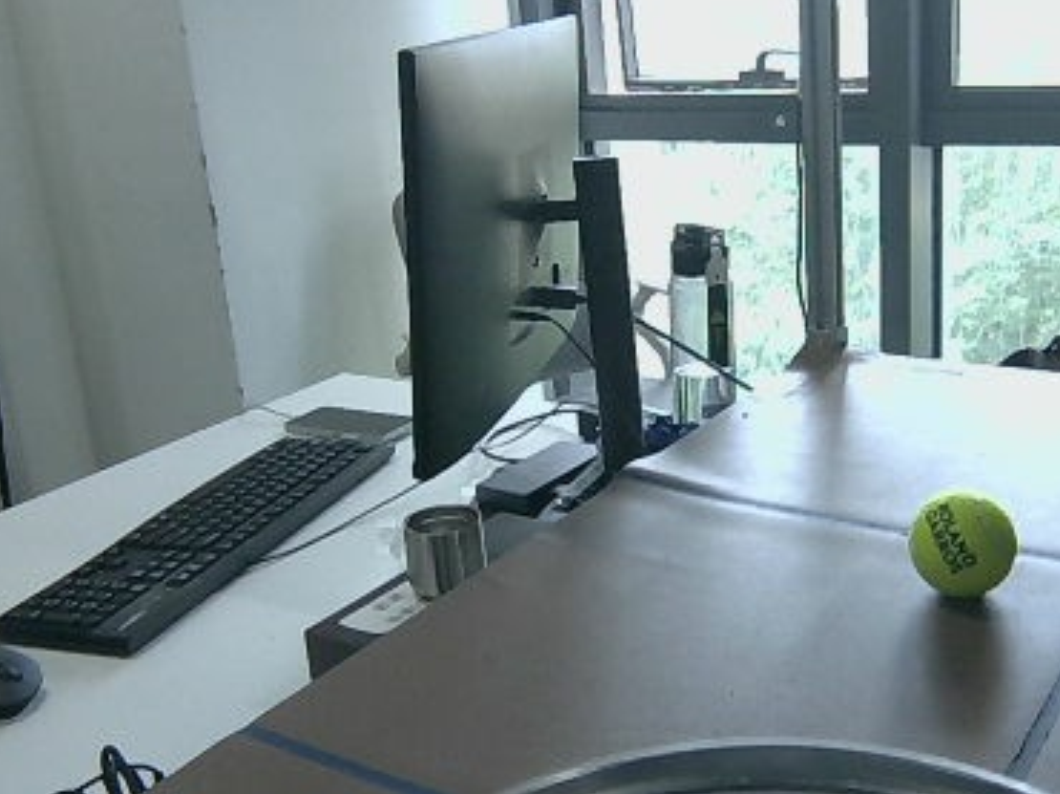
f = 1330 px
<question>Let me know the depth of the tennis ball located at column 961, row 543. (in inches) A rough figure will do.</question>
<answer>About 33 inches.</answer>
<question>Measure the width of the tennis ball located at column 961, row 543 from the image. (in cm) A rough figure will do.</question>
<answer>About 7 centimeters, judging by the image.</answer>
